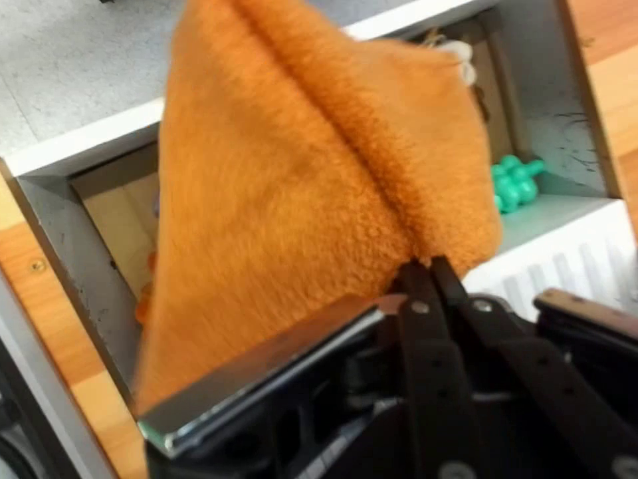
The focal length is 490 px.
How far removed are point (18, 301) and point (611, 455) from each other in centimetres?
27.7

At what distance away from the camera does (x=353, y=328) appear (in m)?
0.109

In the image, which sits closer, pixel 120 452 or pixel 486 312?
pixel 486 312

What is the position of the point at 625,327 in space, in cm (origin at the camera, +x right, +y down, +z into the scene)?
(6.8, 2.0, 10.4)

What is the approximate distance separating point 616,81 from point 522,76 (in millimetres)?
60

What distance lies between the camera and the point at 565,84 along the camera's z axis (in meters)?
0.298

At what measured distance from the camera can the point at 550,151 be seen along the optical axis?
333 mm

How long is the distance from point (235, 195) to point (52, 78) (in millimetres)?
732

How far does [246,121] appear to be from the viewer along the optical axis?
0.168 m

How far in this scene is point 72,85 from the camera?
76.5 centimetres

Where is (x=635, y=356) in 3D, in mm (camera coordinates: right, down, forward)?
(67, 25, 99)

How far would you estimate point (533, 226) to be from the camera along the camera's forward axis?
304mm

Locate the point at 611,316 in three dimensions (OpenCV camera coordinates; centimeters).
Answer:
(6.8, 1.8, 10.9)

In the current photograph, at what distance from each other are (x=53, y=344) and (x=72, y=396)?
30 millimetres

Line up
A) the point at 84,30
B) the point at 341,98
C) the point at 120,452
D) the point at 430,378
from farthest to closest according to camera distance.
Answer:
the point at 84,30
the point at 120,452
the point at 341,98
the point at 430,378

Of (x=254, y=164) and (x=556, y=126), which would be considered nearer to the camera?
(x=254, y=164)

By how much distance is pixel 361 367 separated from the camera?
0.110 m

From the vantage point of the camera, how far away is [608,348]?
0.105m

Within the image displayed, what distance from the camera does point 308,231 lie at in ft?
0.520

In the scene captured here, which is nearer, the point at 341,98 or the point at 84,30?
the point at 341,98

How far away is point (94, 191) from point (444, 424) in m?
0.328

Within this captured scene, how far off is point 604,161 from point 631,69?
5.6 cm

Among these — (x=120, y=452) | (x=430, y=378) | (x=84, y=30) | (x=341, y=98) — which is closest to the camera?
(x=430, y=378)
